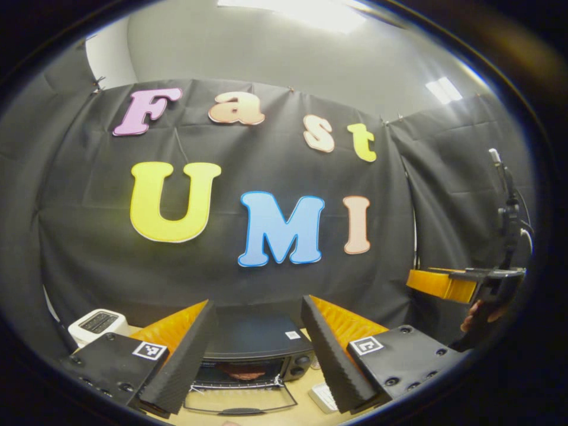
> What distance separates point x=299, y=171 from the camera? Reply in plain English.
Point x=299, y=171 appears at a camera distance of 80.9 cm.
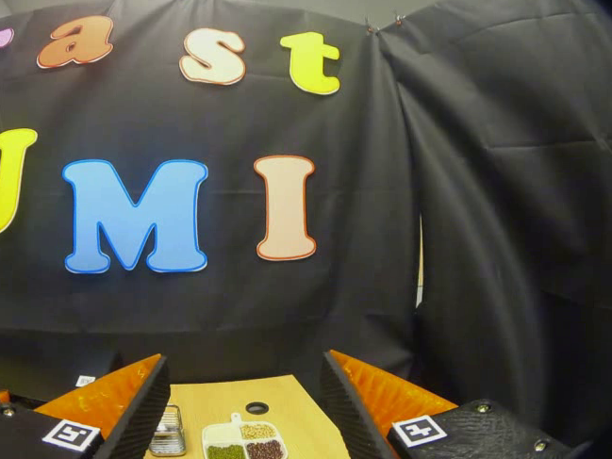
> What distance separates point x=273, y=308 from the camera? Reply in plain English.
Point x=273, y=308 appears at a camera distance of 76.6 cm.
